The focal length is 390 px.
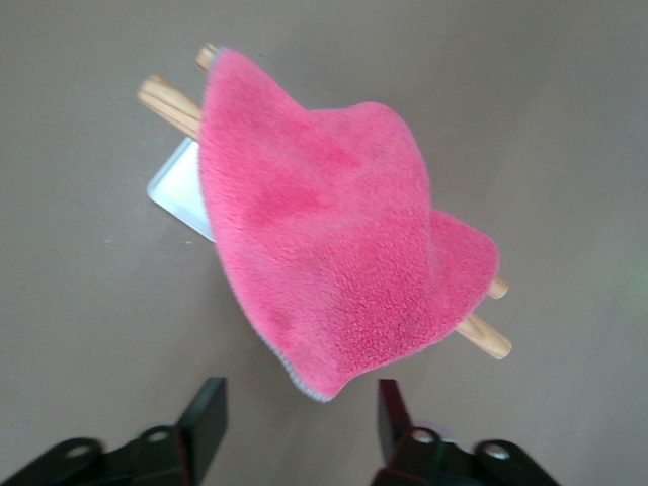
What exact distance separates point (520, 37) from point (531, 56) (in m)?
0.02

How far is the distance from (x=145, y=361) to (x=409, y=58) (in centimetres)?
33.7

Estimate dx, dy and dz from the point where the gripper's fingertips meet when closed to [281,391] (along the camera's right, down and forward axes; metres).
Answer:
(-0.025, 0.050, 0.142)

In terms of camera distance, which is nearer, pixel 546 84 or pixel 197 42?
pixel 197 42

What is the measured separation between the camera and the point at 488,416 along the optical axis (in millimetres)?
359

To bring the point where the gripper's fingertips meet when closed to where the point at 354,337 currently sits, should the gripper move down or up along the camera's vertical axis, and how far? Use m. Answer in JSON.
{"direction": "up", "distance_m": 0.024}

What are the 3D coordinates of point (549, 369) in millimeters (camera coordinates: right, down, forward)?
(217, 119, 381)

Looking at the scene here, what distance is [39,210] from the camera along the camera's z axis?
26.8 cm

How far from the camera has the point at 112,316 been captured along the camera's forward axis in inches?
10.87

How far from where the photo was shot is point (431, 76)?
0.36 metres

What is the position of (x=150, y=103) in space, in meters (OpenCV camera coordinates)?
(-0.078, -0.064, 0.173)

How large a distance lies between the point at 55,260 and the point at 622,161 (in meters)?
0.54

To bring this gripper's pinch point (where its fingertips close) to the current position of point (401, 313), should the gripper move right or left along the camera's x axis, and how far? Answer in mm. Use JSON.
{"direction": "right", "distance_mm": 42}

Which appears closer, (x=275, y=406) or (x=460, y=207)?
(x=275, y=406)

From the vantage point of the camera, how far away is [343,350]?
16.6cm

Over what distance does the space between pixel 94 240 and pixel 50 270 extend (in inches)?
1.35

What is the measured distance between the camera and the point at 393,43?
353 mm

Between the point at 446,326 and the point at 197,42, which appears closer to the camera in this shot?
the point at 446,326

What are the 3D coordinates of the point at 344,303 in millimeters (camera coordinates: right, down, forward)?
(7, 23, 164)

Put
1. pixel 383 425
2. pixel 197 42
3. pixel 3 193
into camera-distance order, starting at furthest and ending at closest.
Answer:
1. pixel 197 42
2. pixel 3 193
3. pixel 383 425

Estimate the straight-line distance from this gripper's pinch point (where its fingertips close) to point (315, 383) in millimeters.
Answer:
9

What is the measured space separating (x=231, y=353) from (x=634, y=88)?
1.672 ft

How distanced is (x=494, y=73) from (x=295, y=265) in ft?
1.10

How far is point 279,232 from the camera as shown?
0.16 m

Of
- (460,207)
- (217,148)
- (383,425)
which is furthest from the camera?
(460,207)

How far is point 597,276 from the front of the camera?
0.41m

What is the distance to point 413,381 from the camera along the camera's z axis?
1.109 ft
